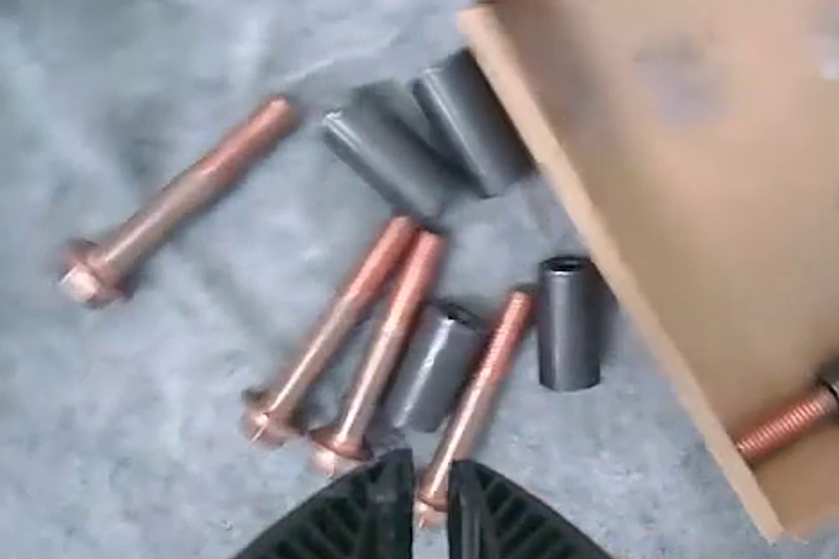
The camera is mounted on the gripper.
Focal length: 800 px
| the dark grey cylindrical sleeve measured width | 2.1 centimetres. |
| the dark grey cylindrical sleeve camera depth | 22.7 centimetres. |
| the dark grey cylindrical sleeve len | 3.9 centimetres. |
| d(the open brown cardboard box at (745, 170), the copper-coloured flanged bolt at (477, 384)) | 9.7 centimetres. |
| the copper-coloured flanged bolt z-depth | 23.7 centimetres. |
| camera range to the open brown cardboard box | 22.8 centimetres. |
